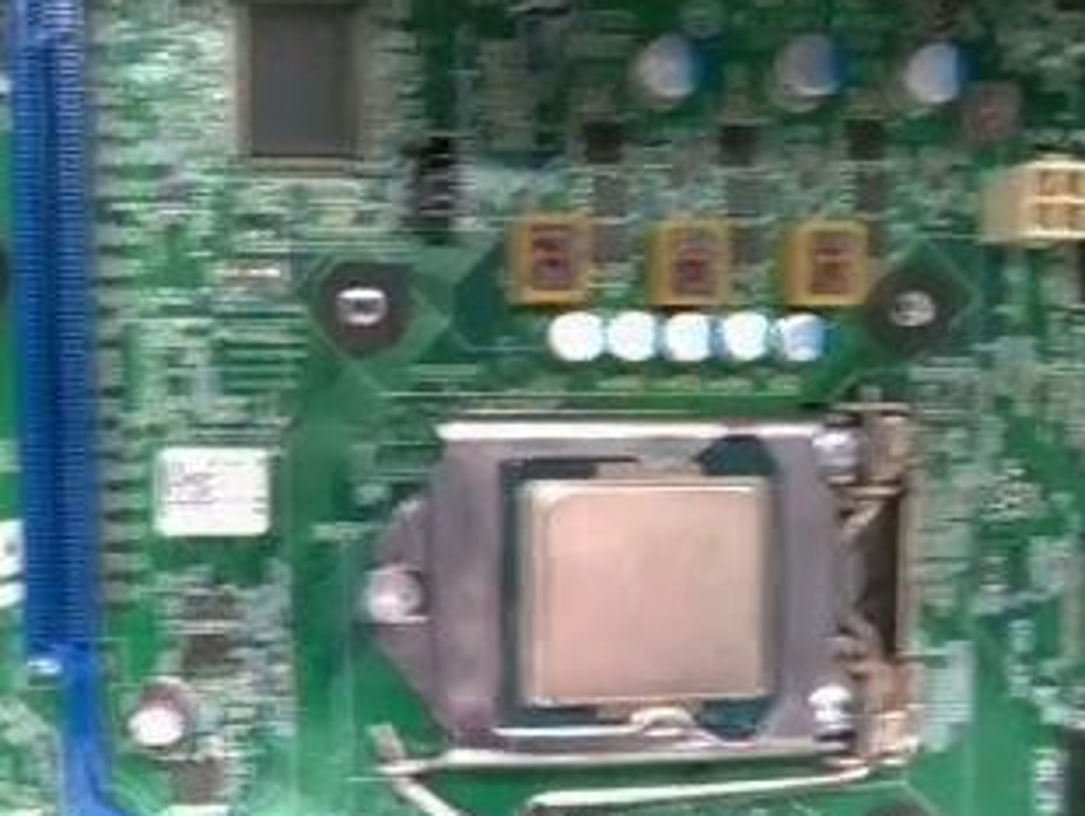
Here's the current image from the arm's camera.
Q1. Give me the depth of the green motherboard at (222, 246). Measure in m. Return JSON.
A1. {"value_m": 0.180}

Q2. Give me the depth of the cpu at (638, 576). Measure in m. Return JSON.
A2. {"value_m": 0.184}

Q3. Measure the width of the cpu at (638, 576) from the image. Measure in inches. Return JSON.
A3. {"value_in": 1.3}

